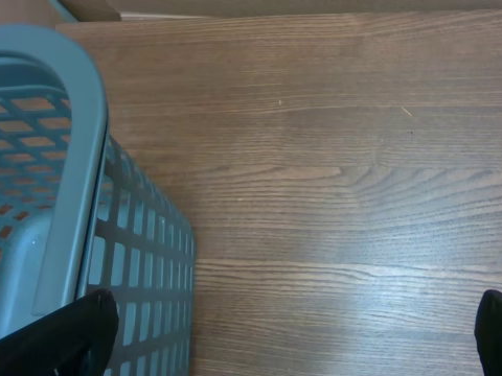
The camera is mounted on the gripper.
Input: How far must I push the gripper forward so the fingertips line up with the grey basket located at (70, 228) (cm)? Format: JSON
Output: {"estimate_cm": 5.5}
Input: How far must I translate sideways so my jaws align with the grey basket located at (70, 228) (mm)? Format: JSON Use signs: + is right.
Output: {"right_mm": -97}
